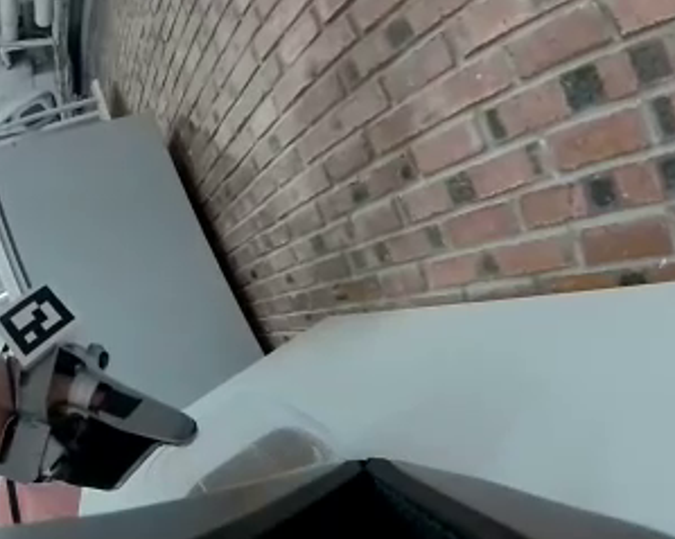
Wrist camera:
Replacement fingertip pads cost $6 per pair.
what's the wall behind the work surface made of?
It's a brick wall, mostly reddish with some darker bricks.

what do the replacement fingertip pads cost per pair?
$6 per pair

In the actual world, point column 448, row 16 is how far from point column 263, row 228?
Approx. 647 millimetres.

Give me the range from the camera to the spot at column 244, row 454.
Approx. 265 millimetres.

Any idea how far point column 468, row 89 is from the spot at column 244, row 454?
Approx. 475 millimetres.

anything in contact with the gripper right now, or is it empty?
Can't tell, the gripper tips aren't clearly visible

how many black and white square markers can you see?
There is one, at the left side of the photo.

